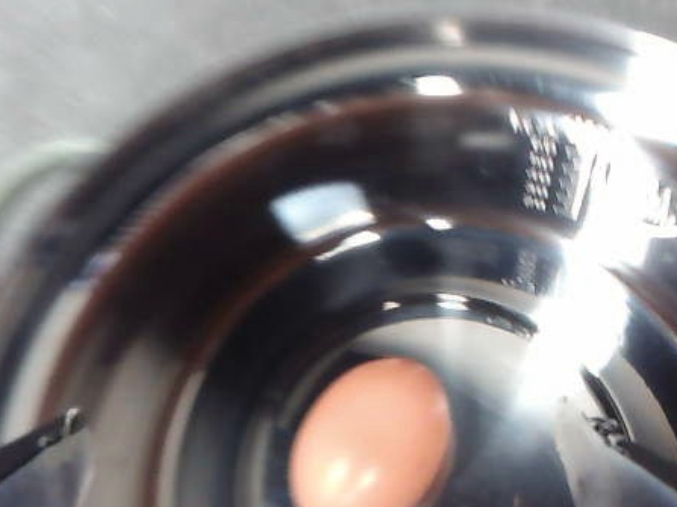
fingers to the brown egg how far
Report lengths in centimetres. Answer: 6.7 centimetres
